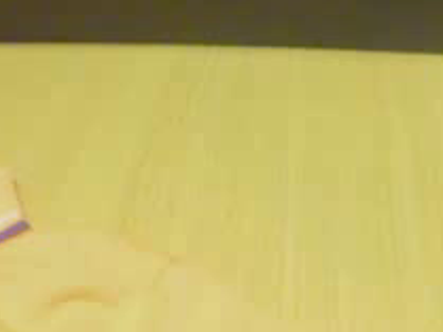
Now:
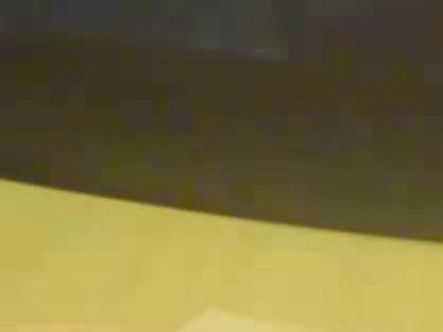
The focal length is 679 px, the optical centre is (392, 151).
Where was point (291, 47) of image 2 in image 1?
out of view
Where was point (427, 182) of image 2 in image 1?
out of view
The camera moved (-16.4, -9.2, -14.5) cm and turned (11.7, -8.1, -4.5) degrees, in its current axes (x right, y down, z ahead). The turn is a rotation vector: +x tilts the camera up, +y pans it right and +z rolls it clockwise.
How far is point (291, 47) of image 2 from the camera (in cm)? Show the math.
Same point in image 1: out of view, so can't triangulate
Depth ≈ 51.3 cm
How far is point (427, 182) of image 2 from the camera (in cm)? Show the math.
Same point in image 1: out of view, so can't triangulate
Depth ≈ 56.3 cm
